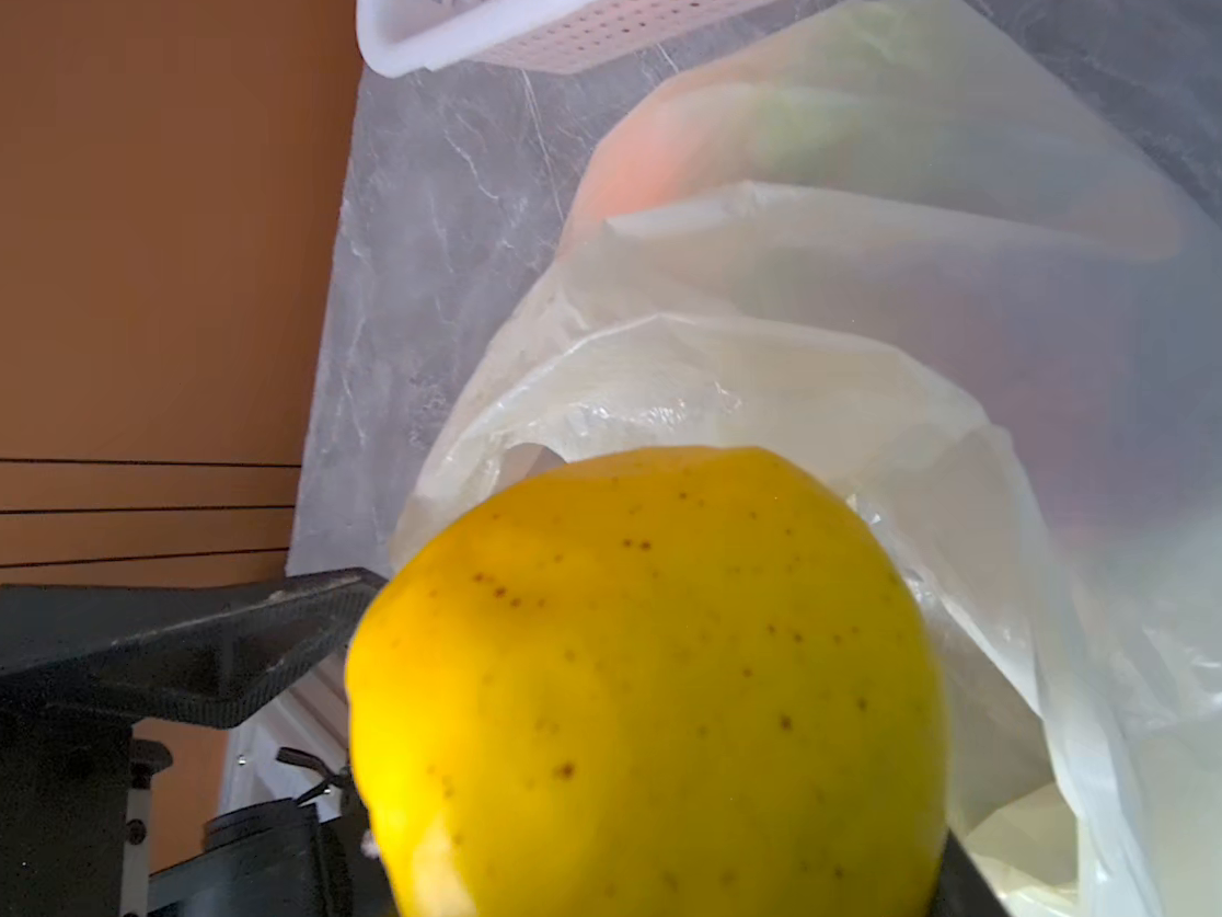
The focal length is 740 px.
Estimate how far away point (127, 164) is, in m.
0.530
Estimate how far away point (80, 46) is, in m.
0.499
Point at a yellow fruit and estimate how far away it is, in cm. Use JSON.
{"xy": [652, 735], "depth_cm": 6.9}
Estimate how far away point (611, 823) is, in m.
0.066
